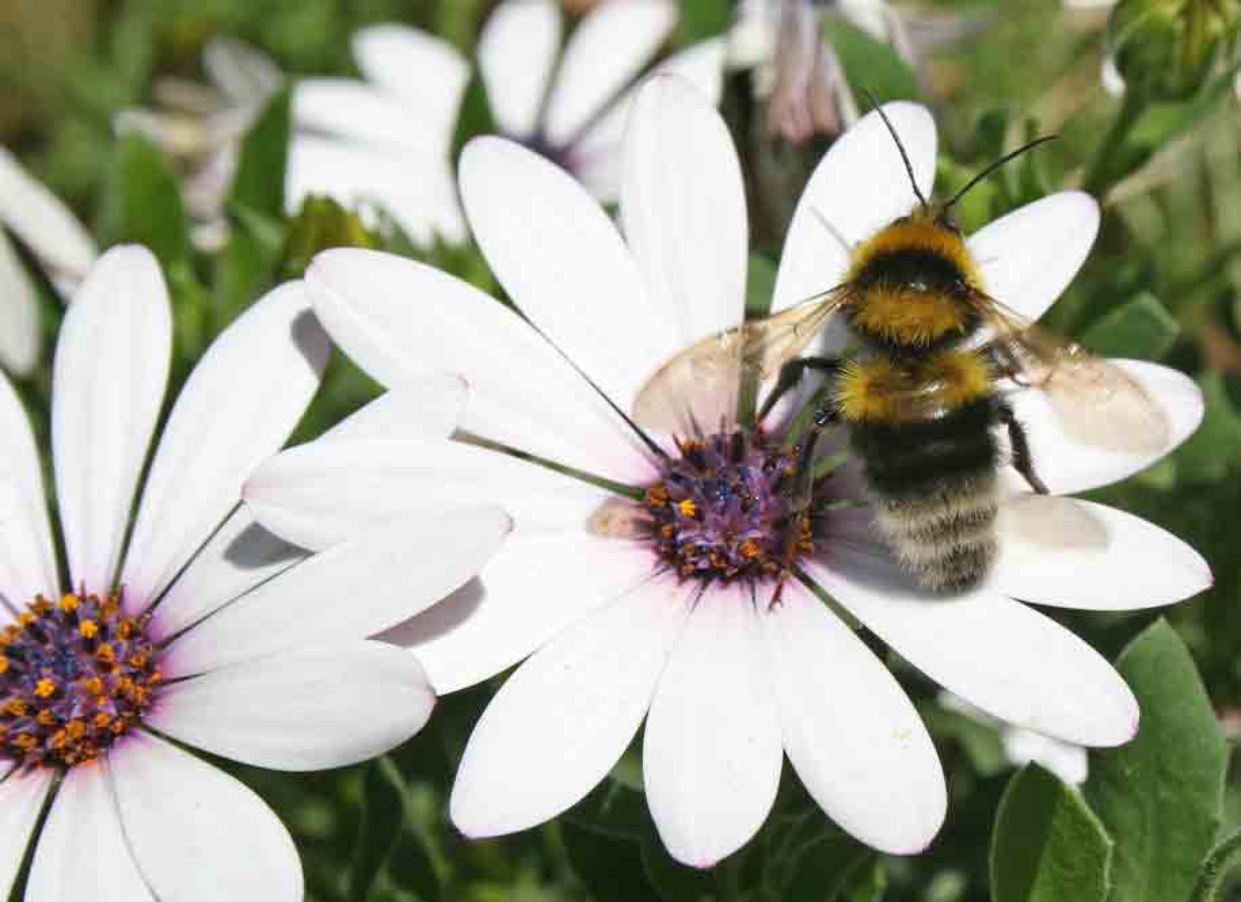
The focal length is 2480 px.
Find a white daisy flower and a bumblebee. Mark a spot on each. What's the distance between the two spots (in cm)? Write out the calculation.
White daisy flower: pixel (680, 512), depth ≈ 15.5 cm
Bumblebee: pixel (922, 387), depth ≈ 14.2 cm
Gap in the image plane ≈ 1.6 cm
Depth gap = 15.5 − 14.2 = 1.3 cm
Distance = √(gap in the image plane² + depth gap²) = √(1.6² + 1.3²) = 2.1 cm
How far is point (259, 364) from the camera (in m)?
0.151
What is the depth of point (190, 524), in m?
0.150
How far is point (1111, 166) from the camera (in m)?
0.178
